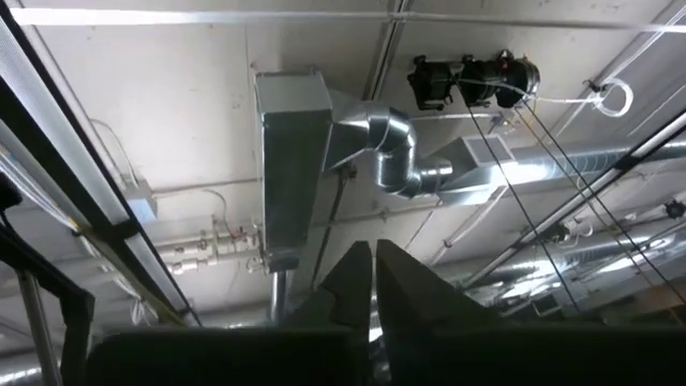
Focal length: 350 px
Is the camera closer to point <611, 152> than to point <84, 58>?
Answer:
no
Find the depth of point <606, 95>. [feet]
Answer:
9.8
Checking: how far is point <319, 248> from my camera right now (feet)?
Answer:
14.7
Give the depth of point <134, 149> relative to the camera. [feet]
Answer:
7.6
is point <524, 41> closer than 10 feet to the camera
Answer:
yes
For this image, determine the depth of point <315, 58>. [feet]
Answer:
6.7
